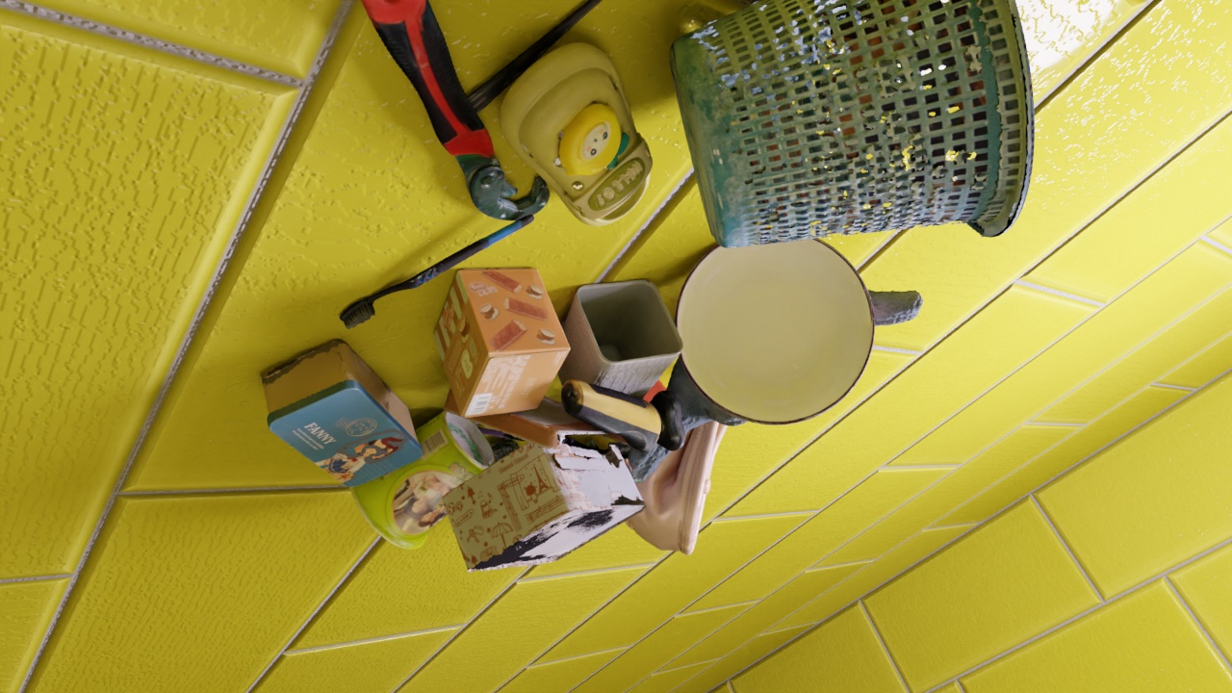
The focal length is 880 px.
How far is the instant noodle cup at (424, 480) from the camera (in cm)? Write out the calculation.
Endpoints: (374, 529), (481, 431)
Actual span ≈ 15.3 cm
Apparent span = √((481 − 374)² + (529 − 431)²) = 145 px
Distance = focal length × actual span / apparent span = 880 × 15.3 / 145 = 92.9 cm
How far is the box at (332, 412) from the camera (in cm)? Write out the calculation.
Endpoints: (285, 361), (389, 473)
Actual span ≈ 14.1 cm
Apparent span = √((389 − 285)² + (473 − 361)²) = 153 px
Distance = focal length × actual span / apparent span = 880 × 14.1 / 153 = 81.1 cm
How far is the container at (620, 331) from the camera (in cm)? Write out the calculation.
Endpoints: (566, 338), (679, 338)
Actual span ≈ 11.3 cm
Apparent span = 679 − 566 = 113 px
Distance = focal length × actual span / apparent span = 880 × 11.3 / 113 = 88.0 cm
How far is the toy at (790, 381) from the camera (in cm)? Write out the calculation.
Endpoints: (652, 400), (922, 300)
Actual span ≈ 30.8 cm
Apparent span = √((922 − 652)² + (400 − 300)²) = 288 px
Distance = focal length × actual span / apparent span = 880 × 30.8 / 288 = 94.1 cm
